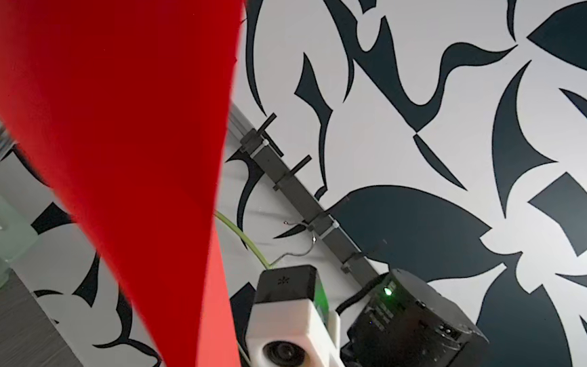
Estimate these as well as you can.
Q1. Need depth of the point at (377, 362) from the camera.
a: 23.3in b: 46.9in c: 11.6in d: 5.8in
A1. c

Q2. Based on this photo, what's the distance between the point at (45, 298) and the point at (377, 362)?
a: 28.2in b: 53.8in c: 14.7in
A2. a

Q3. What distance is there between the point at (271, 223) and the point at (429, 148)?
a: 15.8in b: 38.4in c: 10.1in d: 24.6in
A3. c

Q4. What's the z-distance of the point at (584, 347) from the camera?
a: 57.9in b: 29.2in
A4. b

Q5. Estimate the distance between the camera and the point at (346, 135).
a: 134.3in b: 29.5in c: 62.9in d: 13.8in
A5. b

Q6. If I drew a straight line from the point at (390, 209) to the point at (584, 347), how long would it be?
a: 12.2in b: 25.0in
A6. a

Q7. Tell me the distance from the viewpoint to the point at (390, 209).
a: 19.1in b: 29.5in
A7. b

Q8. How far into the scene is the point at (271, 223), counting from the camera?
a: 17.2in b: 29.6in c: 10.0in
A8. b

